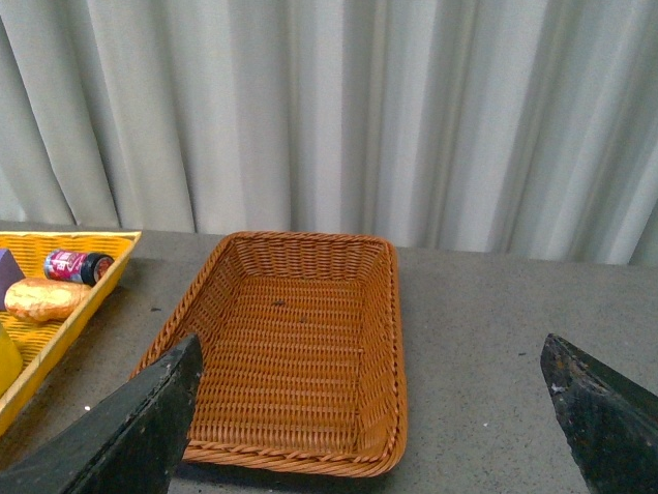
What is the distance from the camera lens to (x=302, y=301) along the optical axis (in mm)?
552

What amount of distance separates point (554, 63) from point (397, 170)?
26.4cm

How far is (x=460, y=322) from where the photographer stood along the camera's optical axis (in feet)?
1.77

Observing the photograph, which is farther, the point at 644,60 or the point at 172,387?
the point at 644,60

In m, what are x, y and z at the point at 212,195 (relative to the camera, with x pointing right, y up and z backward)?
(-0.202, 0.090, -0.715)

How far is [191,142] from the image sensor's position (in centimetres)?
68.0

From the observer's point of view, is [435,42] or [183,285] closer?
[435,42]

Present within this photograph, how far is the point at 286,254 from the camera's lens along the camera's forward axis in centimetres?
60.3

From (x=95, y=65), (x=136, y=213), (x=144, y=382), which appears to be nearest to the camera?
(x=144, y=382)

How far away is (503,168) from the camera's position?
2.061 feet

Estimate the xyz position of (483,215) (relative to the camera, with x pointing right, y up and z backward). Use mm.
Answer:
(255, 51, -677)

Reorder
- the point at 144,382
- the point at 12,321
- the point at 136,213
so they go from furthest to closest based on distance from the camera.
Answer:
the point at 136,213 → the point at 12,321 → the point at 144,382

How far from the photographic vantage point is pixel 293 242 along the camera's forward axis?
0.60 meters

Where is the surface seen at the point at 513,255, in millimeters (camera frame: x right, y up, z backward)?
(315, -14, -701)

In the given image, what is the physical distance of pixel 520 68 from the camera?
1.832 feet

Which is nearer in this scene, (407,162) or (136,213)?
(407,162)

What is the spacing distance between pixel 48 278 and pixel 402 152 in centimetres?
55.3

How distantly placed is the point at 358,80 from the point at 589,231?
1.508ft

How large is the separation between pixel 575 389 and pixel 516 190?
0.65 meters

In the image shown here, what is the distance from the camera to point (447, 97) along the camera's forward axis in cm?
62.2

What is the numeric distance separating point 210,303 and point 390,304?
219 mm

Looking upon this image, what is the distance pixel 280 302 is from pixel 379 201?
27.3cm

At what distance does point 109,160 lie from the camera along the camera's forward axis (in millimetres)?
711
